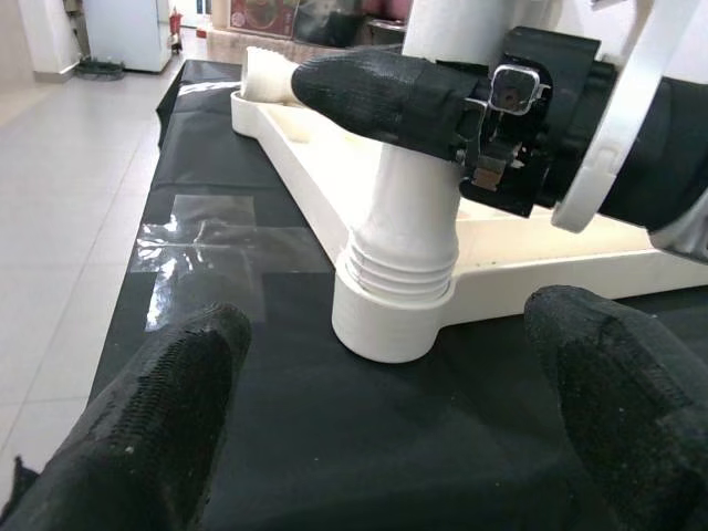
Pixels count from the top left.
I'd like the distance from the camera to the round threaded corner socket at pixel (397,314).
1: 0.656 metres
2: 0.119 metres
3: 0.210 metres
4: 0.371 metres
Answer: 3: 0.210 metres
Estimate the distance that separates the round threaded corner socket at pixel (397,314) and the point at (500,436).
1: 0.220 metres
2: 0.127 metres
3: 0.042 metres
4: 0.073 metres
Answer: 4: 0.073 metres
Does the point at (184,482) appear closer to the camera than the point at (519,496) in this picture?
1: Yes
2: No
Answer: 1: Yes
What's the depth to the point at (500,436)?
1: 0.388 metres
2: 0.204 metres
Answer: 2: 0.204 metres
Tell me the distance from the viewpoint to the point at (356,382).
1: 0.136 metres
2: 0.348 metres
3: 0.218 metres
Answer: 3: 0.218 metres
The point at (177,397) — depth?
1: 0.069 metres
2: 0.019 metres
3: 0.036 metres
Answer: 1: 0.069 metres
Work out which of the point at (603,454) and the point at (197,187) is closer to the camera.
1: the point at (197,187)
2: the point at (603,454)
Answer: 2: the point at (603,454)
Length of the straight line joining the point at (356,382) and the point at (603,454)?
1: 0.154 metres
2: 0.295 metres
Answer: 1: 0.154 metres
